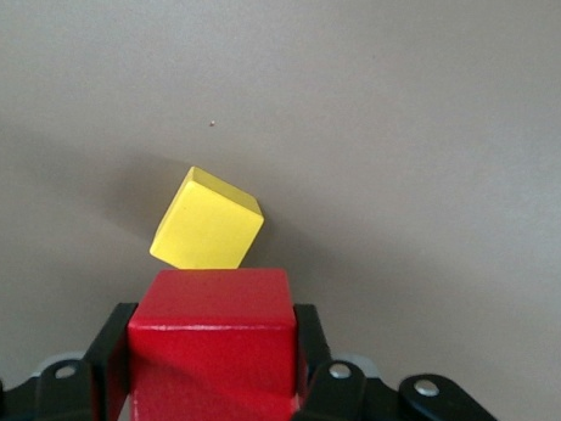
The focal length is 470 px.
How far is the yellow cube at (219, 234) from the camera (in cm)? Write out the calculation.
Real size: about 5.3 cm
Endpoints: (168, 208), (248, 249)
Size in pixels = sqrt((248 - 168)^2 + (249 - 208)^2) = 90 px
Distance = focal length * real size / size in pixels = 470 * 5.3 / 90 = 27.7 cm
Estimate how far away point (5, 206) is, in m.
0.307
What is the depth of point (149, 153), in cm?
30.9
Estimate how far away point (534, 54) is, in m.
0.320
